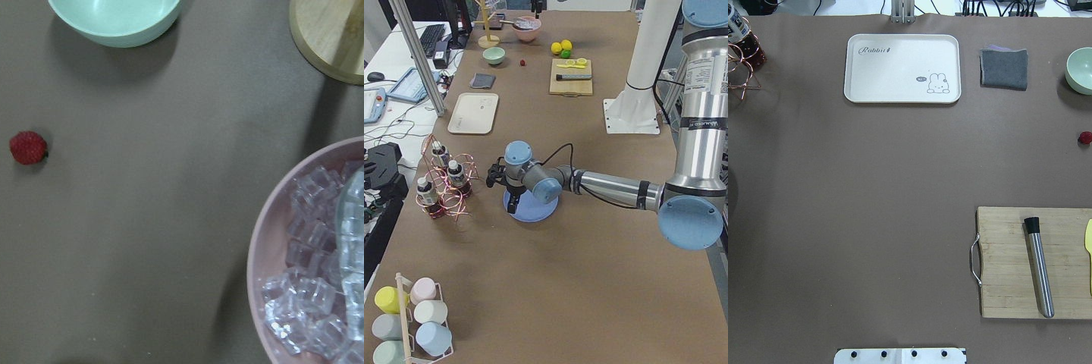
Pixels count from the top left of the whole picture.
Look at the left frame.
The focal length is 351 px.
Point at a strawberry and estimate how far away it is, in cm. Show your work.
Pixel: (29, 148)
Edges: (28, 130), (28, 164)
Apparent size = 164 − 130 = 34 px
Actual size ≈ 3.2 cm
Depth = focal length × actual size / apparent size = 351 × 3.2 / 34 = 33.0 cm
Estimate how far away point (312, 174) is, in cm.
27.7
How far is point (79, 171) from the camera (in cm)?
34.4
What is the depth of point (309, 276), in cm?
28.2
